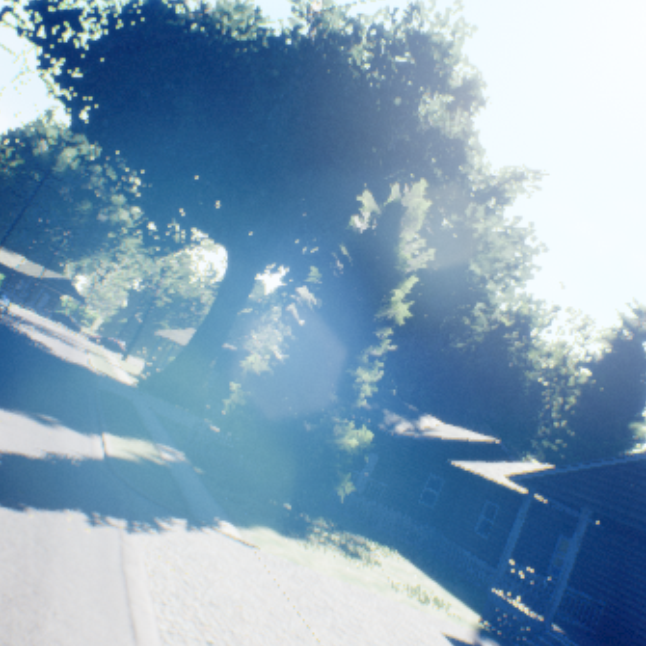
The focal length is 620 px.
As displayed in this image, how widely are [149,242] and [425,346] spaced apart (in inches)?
966

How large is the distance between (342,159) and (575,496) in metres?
27.7

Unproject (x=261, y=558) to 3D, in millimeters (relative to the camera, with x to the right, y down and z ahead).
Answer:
(-1354, 5430, 14957)

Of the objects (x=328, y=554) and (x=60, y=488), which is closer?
(x=60, y=488)

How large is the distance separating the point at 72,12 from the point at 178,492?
38.1 metres

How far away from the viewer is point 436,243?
49469mm

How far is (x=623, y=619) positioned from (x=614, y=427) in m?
31.5

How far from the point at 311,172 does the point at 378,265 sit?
17.0 meters

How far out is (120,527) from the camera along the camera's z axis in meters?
12.3

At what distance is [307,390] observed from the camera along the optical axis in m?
23.4

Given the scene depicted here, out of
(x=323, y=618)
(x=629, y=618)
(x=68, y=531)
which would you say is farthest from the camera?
(x=629, y=618)

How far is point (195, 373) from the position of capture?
165 feet

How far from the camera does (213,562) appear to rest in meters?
12.7

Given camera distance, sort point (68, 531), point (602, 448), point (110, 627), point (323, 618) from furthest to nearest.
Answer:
point (602, 448), point (323, 618), point (68, 531), point (110, 627)

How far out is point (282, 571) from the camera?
14705mm

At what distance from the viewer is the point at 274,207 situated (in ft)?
140

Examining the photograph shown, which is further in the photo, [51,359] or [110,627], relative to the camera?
[51,359]

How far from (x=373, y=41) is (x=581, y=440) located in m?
38.2

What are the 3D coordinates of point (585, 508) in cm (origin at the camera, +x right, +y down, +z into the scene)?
(786, 546, 1809)

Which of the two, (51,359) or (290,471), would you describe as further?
(51,359)

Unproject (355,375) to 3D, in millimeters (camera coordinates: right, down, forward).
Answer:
(1297, 1830, 22653)

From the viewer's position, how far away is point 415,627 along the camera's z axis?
50.2 feet

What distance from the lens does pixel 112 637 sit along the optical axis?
26.0ft
